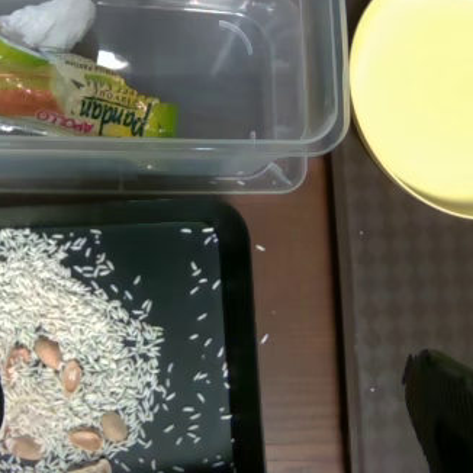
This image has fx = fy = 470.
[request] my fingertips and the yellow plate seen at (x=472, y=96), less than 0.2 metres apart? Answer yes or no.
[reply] No
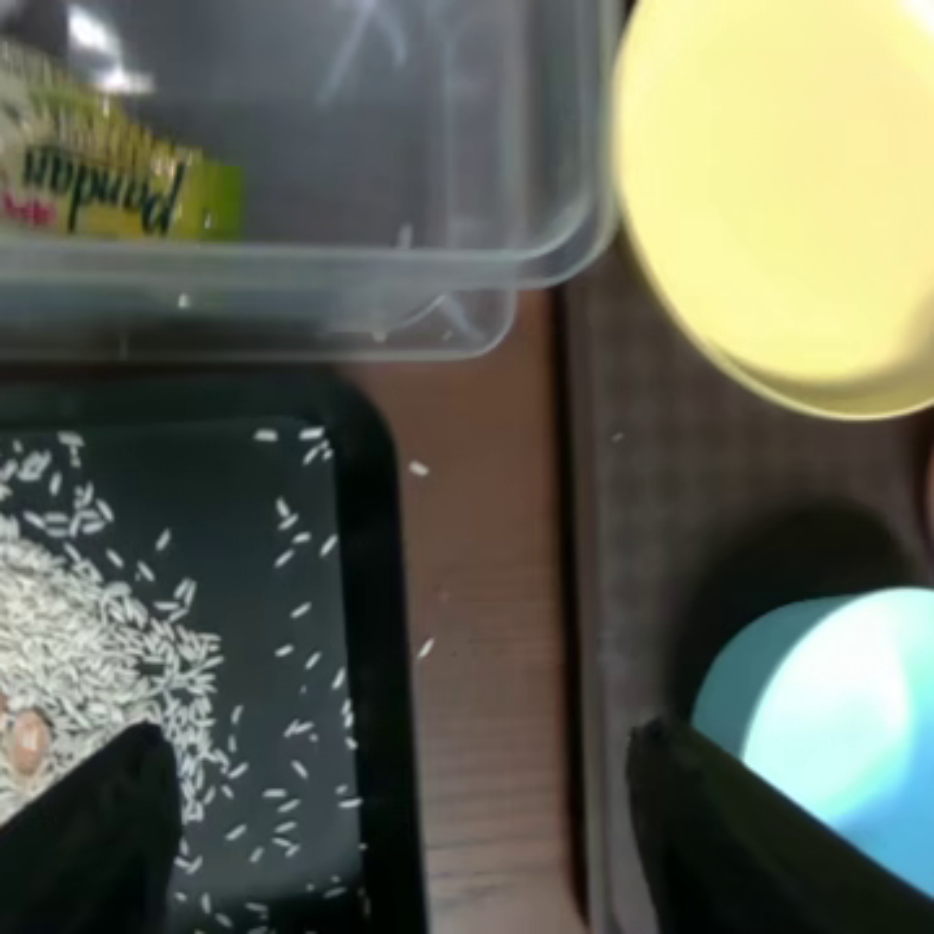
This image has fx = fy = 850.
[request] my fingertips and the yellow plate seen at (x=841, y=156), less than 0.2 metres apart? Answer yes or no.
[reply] No
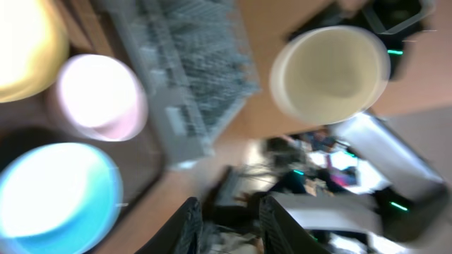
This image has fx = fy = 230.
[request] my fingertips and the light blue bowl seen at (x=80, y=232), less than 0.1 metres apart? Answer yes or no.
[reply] No
